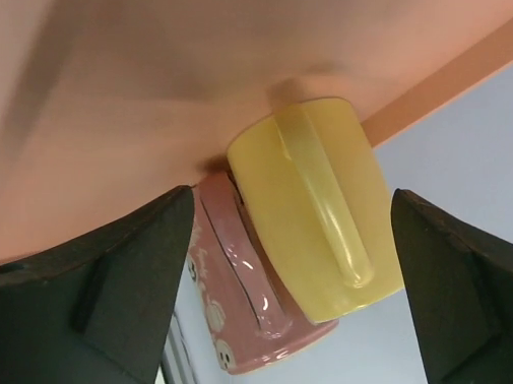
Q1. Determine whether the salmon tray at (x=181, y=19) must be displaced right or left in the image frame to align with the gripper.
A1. right

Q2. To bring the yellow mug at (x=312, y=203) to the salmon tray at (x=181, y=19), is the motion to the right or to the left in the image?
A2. left

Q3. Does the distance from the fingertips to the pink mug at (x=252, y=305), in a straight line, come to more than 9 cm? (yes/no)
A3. Yes

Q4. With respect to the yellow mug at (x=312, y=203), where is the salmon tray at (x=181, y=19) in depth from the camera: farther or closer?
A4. closer

